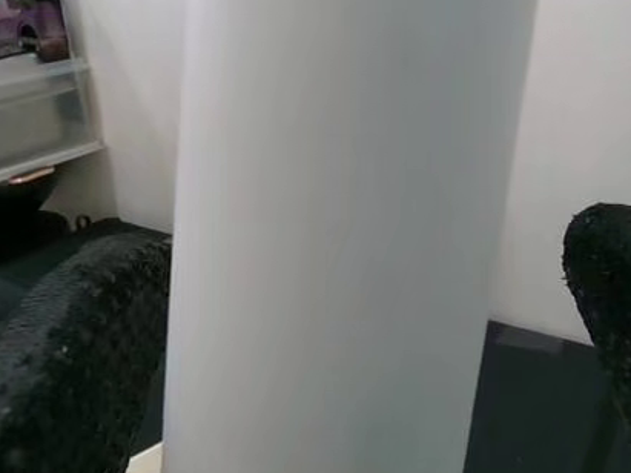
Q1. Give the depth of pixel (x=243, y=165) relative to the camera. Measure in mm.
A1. 68 millimetres.

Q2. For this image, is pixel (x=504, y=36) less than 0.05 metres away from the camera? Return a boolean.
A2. False

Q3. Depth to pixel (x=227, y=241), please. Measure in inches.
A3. 2.8 inches.

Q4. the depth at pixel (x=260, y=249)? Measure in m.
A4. 0.069 metres.

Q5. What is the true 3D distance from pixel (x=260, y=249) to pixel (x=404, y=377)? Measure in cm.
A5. 2.3 centimetres.

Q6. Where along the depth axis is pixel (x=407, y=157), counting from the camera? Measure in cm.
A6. 6.6 centimetres.

